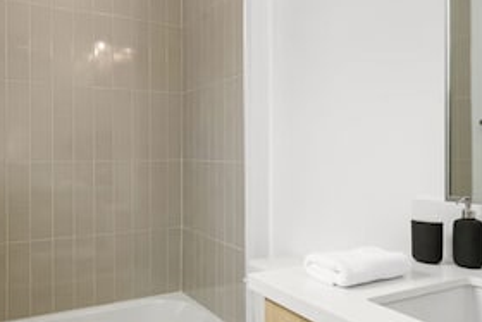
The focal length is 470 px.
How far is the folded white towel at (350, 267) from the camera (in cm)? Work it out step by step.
Opposite edges: (306, 273), (409, 260)
Physical span ≈ 23.6 cm
Span in the image = sqrt((409 - 306)^2 + (273 - 260)^2) = 104 px
Distance = focal length * physical span / span in the image = 470 * 23.6 / 104 = 106.7 cm
